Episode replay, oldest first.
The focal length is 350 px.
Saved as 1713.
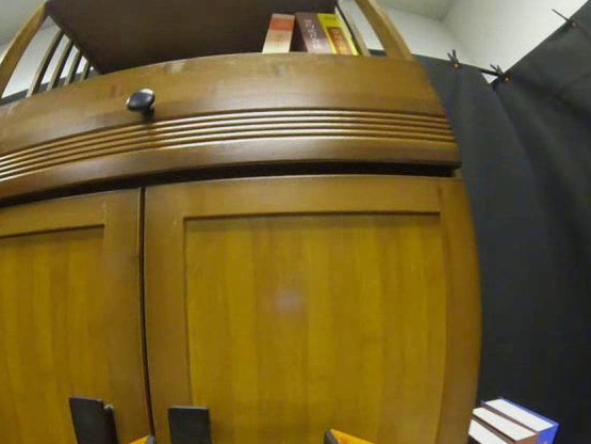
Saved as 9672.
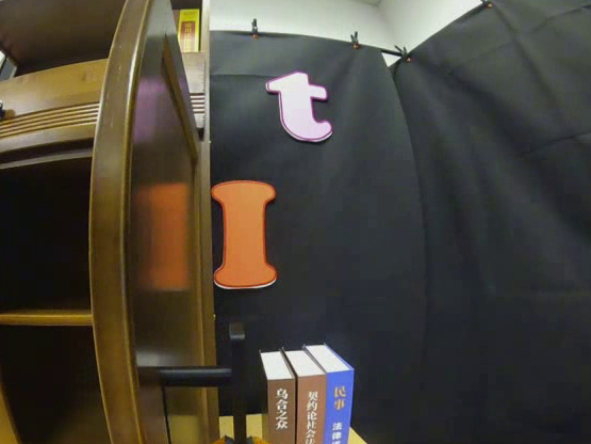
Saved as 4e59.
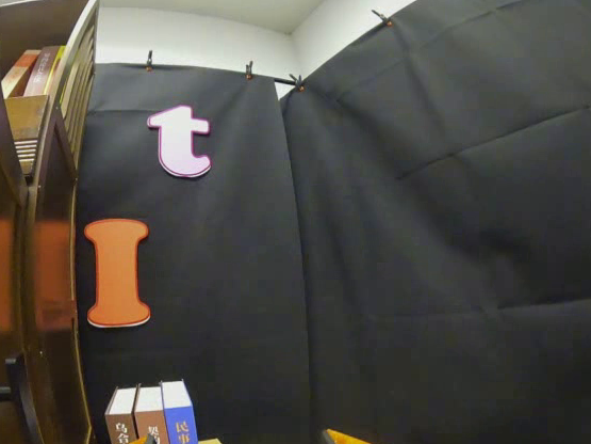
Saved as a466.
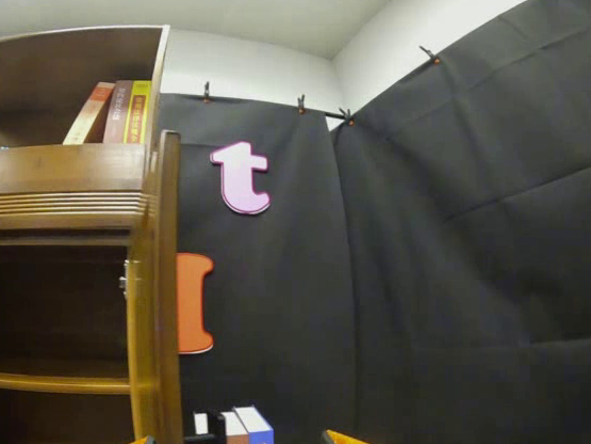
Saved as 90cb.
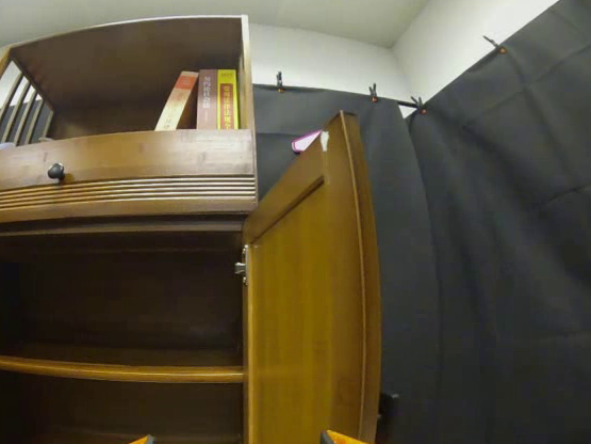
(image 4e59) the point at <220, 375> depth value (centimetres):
84.0
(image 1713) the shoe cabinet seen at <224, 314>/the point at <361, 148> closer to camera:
shoe cabinet seen at <224, 314>
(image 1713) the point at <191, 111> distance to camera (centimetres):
28.7
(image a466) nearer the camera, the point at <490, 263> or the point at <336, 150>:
point at <490, 263>
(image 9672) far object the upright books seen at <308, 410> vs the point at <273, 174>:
point at <273, 174>
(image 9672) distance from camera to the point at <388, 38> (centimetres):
127.1
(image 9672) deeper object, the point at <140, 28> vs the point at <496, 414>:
point at <496, 414>
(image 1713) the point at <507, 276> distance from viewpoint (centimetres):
81.8
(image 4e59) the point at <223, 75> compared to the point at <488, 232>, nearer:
point at <488, 232>
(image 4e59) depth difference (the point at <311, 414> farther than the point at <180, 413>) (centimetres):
53.7
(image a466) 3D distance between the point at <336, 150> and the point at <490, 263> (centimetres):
82.8
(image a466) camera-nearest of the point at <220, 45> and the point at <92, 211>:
point at <92, 211>
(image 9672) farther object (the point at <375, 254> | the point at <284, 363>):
point at <375, 254>
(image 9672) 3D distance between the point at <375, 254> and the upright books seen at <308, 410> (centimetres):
64.3
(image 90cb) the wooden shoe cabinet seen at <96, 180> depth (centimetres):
42.2
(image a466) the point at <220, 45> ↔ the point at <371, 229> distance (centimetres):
198.1
